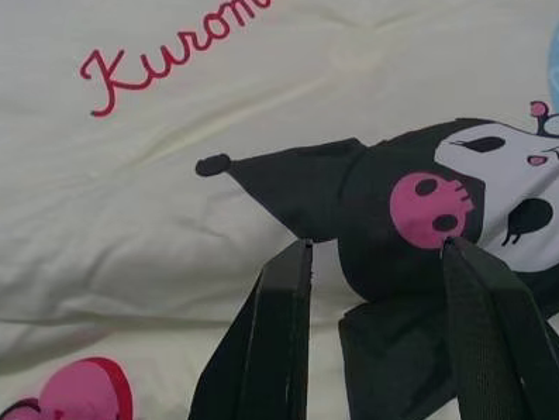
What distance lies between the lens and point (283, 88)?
33.2 cm

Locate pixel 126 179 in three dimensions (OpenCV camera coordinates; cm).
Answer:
(-8.3, -1.7, 31.8)

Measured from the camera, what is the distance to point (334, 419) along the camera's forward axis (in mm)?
299

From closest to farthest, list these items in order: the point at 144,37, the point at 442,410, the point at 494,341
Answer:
1. the point at 494,341
2. the point at 442,410
3. the point at 144,37

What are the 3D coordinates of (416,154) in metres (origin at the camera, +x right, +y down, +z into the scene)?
(0.073, -0.030, 0.297)

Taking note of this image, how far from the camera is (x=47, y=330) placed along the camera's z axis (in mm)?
307

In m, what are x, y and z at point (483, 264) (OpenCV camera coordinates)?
(0.035, 0.009, 0.095)

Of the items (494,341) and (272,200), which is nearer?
(494,341)

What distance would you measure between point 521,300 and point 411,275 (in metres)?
0.202

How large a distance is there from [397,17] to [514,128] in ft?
0.340

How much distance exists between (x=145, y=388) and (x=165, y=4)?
9.17 inches

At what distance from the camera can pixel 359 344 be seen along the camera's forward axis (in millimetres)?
291

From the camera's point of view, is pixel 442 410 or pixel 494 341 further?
pixel 442 410

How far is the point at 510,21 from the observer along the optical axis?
1.122 ft

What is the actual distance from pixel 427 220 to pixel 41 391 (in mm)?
220

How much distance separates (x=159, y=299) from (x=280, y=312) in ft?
0.769

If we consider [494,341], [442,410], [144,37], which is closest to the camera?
[494,341]

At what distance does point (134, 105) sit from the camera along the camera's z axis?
0.346 metres

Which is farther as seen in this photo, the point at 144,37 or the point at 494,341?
the point at 144,37

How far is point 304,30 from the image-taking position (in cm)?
35.5

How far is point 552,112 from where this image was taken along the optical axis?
0.304 m

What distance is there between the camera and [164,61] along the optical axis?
354mm

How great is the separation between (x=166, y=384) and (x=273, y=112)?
157 mm
